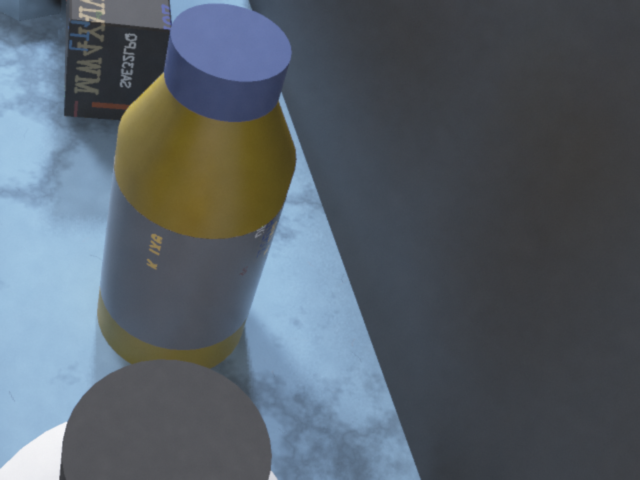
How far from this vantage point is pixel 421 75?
277mm

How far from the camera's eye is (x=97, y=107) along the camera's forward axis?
13.96 inches

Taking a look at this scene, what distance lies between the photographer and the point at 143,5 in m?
0.338

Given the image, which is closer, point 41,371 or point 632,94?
point 632,94

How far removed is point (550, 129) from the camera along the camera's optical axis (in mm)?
218

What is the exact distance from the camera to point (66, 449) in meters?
0.128

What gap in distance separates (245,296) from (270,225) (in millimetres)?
31

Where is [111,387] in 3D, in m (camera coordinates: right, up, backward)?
(-0.031, -0.022, -0.136)

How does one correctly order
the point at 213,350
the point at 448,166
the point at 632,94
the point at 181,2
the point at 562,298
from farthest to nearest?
the point at 181,2 → the point at 213,350 → the point at 448,166 → the point at 562,298 → the point at 632,94

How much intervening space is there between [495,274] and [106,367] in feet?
0.414

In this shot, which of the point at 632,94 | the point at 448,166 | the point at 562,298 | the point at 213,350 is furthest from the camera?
the point at 213,350

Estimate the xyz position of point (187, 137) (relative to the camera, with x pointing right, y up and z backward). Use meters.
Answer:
(-0.033, 0.025, -0.229)

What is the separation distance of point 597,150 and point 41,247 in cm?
19.2

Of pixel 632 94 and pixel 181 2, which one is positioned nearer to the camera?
pixel 632 94

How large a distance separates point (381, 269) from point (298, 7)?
0.125 meters

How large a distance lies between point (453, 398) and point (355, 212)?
8.7 centimetres

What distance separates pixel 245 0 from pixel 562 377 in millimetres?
278

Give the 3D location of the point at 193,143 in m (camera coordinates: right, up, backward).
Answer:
(-0.031, 0.024, -0.229)

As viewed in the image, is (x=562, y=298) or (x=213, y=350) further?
(x=213, y=350)

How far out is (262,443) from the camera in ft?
0.448

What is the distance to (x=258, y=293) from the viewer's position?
32.4 cm

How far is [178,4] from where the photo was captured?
1.380 ft

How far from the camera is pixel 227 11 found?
23.3cm
